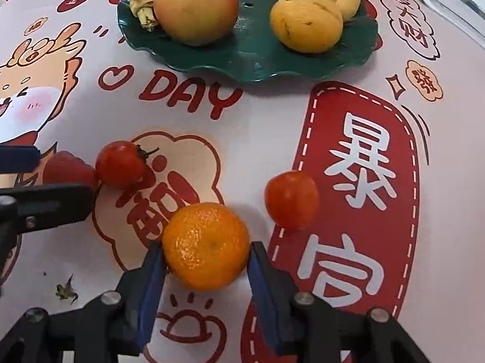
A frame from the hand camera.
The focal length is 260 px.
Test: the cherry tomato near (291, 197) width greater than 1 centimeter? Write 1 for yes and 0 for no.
1

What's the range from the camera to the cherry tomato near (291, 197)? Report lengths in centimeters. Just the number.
12.0

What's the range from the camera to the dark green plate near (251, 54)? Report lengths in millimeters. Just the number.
181

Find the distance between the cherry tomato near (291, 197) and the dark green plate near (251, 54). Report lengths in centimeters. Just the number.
12.1

